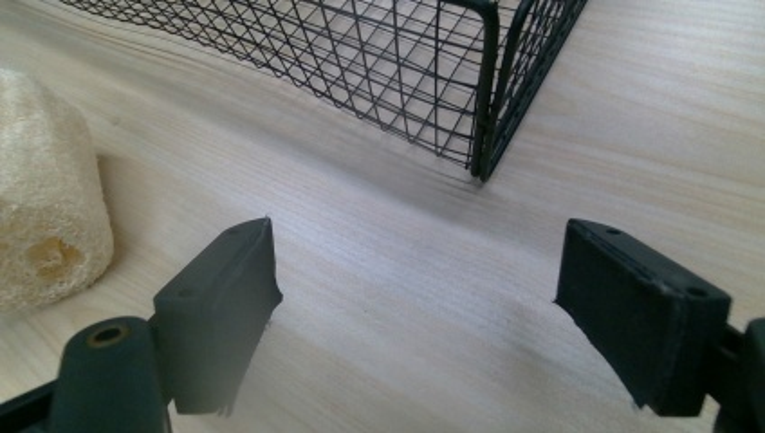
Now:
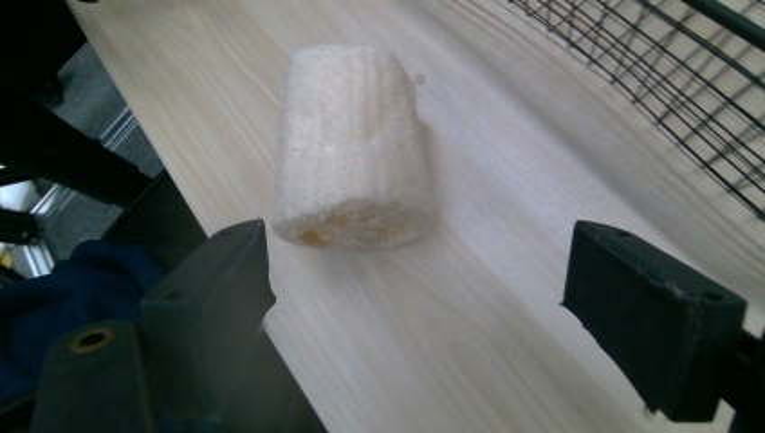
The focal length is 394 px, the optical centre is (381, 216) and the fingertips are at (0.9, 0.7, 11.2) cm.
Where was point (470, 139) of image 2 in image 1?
[162, 156]
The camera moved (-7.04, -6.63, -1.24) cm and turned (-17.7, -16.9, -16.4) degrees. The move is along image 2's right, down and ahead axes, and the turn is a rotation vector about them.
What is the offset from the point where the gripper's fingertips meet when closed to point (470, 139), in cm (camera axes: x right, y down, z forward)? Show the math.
Match in image 1: (162, 156)
Lens distortion: small
Without the rotation = (162, 156) rotated by (17.7, 16.9, 16.4) degrees = (322, -10)
Shift in y = -10 - 139 = -149 px
Pixels from centre = -10 - 216 = -226 px
Depth = (focal length * move down - pixels from centre * move ahead) / shift = (394 * (-6.63) - (-226) * (-1.24)) / (-149) = (-2612.22 - 280.24) / (-149) = -2892.46 / (-149) = 19.4 cm
Right of the camera = (x - centre x) * depth / focal length = (470 - 381) * 19.4 / 394 = 4.4 cm
Down from the camera = (y - centre y) * depth / focal length = (139 - 216) * 19.4 / 394 = -3.8 cm
Offset = (right, down, depth) - fingertips = (4.4, -3.8, 19.4) - (0.9, 0.7, 11.2) = (3.5, -4.5, 8.2) cm
Between the fingers? no
